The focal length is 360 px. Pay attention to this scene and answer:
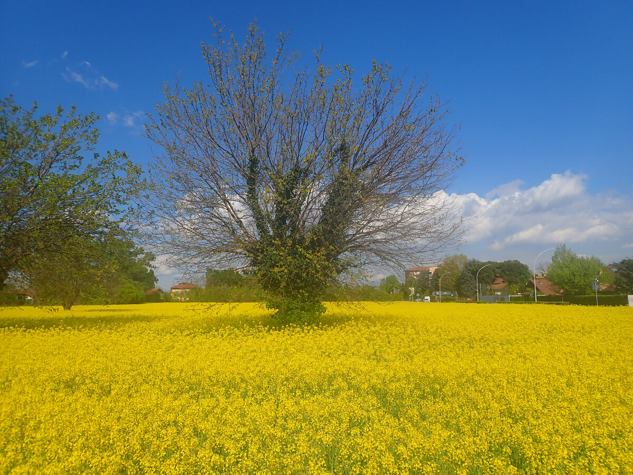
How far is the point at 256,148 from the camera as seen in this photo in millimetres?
13125

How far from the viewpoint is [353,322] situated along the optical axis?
13.8m

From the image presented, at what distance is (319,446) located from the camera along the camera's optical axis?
371 centimetres

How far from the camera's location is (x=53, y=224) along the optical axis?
42.0ft

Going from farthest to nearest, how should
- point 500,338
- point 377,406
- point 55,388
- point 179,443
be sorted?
point 500,338, point 55,388, point 377,406, point 179,443

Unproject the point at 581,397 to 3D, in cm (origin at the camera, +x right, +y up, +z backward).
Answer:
(379, -229, -521)

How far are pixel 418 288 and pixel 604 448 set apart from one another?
238 feet

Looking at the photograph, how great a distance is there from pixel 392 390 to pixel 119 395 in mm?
4092

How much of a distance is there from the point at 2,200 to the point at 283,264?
962 centimetres

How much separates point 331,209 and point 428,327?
573 cm

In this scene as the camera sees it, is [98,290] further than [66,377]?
Yes

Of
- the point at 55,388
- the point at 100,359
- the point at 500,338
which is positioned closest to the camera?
the point at 55,388

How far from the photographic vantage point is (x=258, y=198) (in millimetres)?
12523

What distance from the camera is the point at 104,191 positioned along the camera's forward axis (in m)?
13.8

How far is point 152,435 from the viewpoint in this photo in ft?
12.7

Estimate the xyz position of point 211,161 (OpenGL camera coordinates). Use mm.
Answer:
(-3705, 2665, -12797)

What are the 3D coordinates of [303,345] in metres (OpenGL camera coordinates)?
(-0.34, -2.75, -9.22)

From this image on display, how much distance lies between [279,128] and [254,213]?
10.6 feet

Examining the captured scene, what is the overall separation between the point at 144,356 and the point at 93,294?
10.3m

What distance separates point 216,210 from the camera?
12844 mm

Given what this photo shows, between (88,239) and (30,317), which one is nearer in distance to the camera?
(88,239)

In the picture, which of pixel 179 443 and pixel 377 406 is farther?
pixel 377 406

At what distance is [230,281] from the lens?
42.9ft
